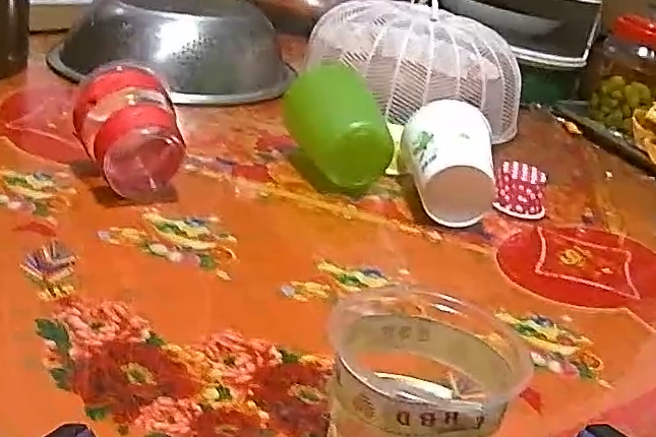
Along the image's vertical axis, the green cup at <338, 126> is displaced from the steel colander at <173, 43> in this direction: down.
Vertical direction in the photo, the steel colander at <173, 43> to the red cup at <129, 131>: down.
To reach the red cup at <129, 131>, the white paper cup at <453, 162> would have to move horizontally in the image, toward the left.
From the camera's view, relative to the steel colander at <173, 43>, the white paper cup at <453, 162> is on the right.
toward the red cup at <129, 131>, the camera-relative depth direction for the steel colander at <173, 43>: closer
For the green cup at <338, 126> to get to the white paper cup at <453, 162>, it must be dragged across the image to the right.
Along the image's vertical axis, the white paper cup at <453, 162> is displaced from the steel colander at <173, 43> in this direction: down.
